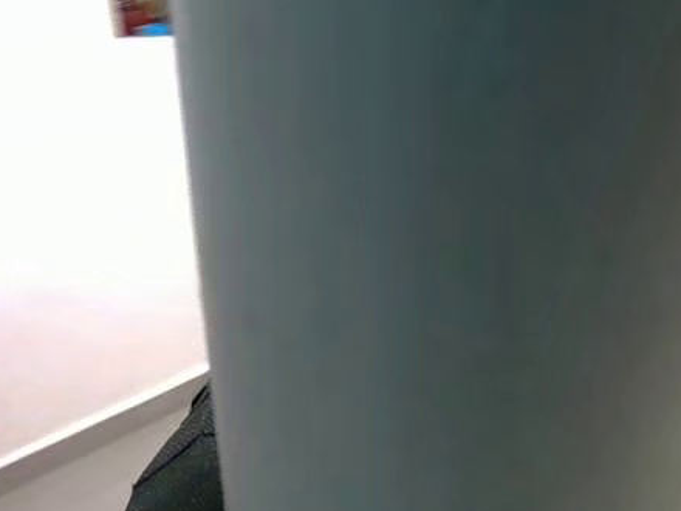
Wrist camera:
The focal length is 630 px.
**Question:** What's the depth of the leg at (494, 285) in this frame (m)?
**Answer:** about 0.047 meters

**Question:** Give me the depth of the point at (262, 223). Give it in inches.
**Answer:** about 2.0 inches

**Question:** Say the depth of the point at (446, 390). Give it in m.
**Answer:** about 0.050 meters

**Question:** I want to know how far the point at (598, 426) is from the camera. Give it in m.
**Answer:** about 0.049 meters

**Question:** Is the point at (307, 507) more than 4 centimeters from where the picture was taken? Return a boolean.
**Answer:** true

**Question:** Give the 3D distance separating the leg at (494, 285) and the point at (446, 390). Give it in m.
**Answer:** about 0.009 meters

